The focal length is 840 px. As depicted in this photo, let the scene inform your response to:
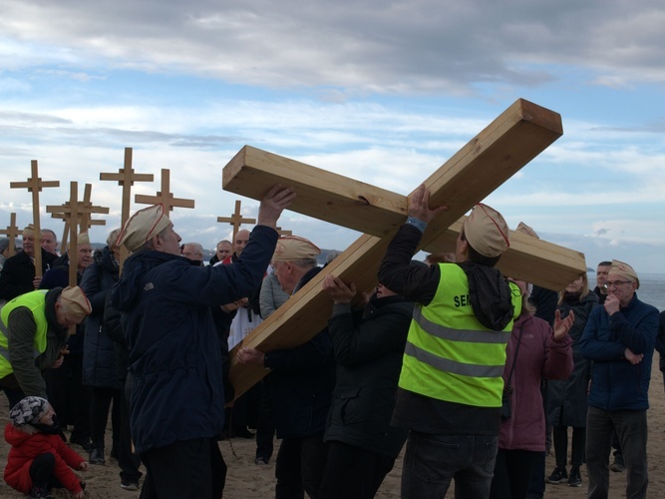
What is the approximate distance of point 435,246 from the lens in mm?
4479

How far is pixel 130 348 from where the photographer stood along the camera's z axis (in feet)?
14.1

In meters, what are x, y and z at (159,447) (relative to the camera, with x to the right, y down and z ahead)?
(-0.81, 0.93, 3.94)

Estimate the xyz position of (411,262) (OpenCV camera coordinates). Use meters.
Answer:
(0.40, 0.07, 4.21)

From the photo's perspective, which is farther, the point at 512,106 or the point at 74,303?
the point at 74,303

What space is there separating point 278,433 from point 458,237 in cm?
167

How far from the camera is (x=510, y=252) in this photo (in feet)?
14.0

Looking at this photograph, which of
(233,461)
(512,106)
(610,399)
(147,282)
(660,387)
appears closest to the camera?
(512,106)

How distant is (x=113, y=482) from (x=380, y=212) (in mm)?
4527

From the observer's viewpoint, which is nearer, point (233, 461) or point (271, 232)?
point (271, 232)

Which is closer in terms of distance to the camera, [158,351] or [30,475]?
[158,351]

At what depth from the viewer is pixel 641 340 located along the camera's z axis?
252 inches

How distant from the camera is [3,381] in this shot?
6.64 m

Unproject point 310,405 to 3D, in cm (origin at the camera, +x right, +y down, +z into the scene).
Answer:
(-13, 92, 494)

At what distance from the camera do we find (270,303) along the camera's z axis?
861cm

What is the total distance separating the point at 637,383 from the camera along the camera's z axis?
6414mm

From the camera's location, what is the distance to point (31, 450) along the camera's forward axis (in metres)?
6.52

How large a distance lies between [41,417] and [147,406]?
2745 millimetres

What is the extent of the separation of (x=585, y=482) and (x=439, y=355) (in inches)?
203

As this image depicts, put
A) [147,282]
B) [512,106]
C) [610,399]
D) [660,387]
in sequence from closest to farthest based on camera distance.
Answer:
[512,106] → [147,282] → [610,399] → [660,387]

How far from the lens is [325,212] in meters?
4.04

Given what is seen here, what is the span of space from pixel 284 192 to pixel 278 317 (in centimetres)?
119

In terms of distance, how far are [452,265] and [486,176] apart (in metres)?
0.43
